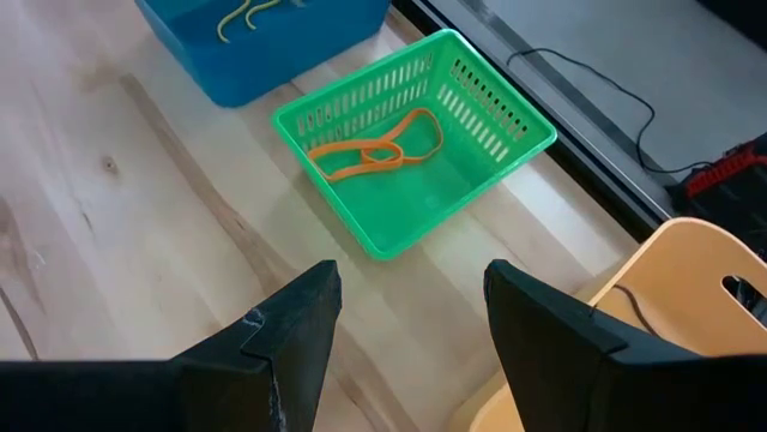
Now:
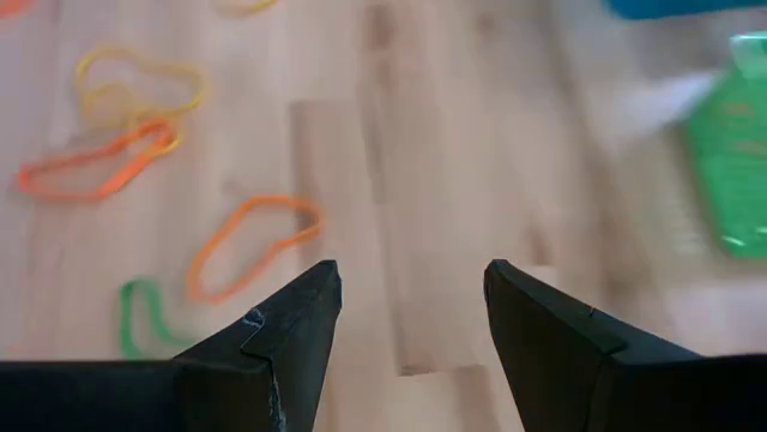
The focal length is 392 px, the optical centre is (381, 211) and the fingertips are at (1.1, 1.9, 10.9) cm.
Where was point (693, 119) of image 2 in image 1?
[306, 167]
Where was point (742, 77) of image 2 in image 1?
[299, 137]
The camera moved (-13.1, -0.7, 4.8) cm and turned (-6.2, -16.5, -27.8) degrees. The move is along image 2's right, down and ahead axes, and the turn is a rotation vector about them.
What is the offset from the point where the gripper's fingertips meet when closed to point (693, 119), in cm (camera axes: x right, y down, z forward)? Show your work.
Same point in image 1: (306, 167)
Lens distortion: small
With the camera's turn undone = (306, 167) rotated by (6.2, 16.5, 27.8) degrees = (455, 122)
Shift in x = 455 − 693 = -238 px
Pixels from centre = 455 − 381 = 74 px
Depth = (focal length × move right − pixels from centre × move ahead) / shift = (392 × (-13.1) − 74 × 4.8) / (-238) = (-5135.2 − 355.2) / (-238) = -5490.4 / (-238) = 23.1 cm
Right of the camera ≈ 18.7 cm
Down from the camera ≈ -5.5 cm
From the fingertips = (right, down, depth) − fingertips = (18.7, -5.5, 23.1) − (1.1, 1.9, 10.9) = (17.6, -7.4, 12.2) cm
Between the fingers? no
